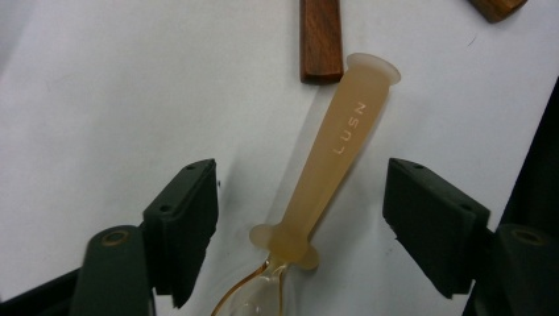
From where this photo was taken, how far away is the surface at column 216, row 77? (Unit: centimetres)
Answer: 11.8 centimetres.
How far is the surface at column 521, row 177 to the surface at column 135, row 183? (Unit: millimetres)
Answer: 155 millimetres.
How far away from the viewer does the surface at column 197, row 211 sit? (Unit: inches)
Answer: 2.9 inches.
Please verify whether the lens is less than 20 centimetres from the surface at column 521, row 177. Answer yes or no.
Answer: Yes.
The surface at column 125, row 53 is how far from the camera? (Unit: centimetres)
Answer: 12.0 centimetres.
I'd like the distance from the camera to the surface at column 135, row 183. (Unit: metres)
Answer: 0.116 metres.
